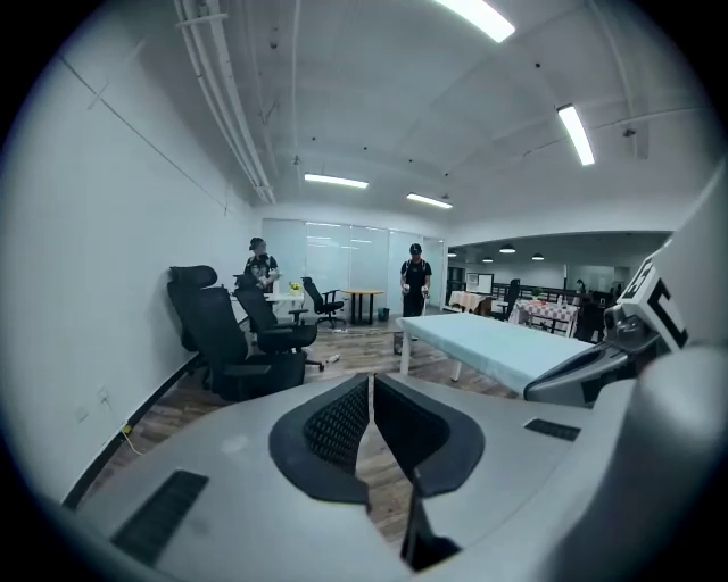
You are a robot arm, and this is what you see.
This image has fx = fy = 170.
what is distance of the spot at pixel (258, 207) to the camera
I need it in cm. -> Maybe 335 cm.
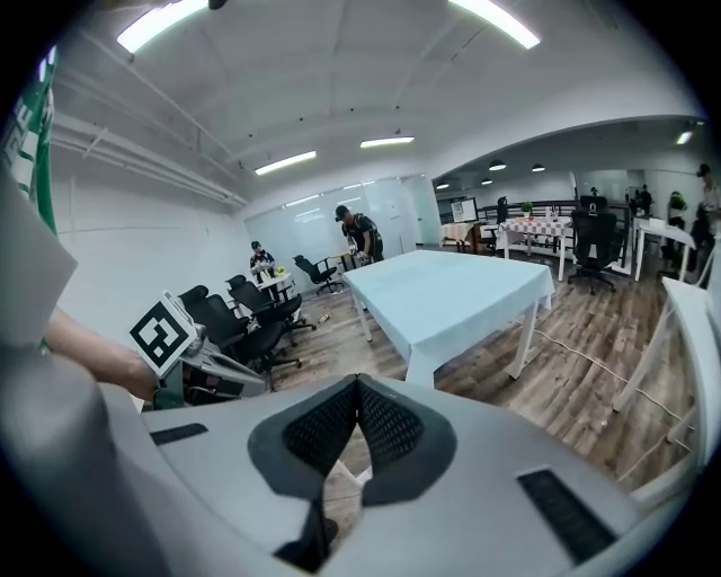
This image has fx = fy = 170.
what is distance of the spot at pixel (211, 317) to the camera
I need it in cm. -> Maybe 131 cm.
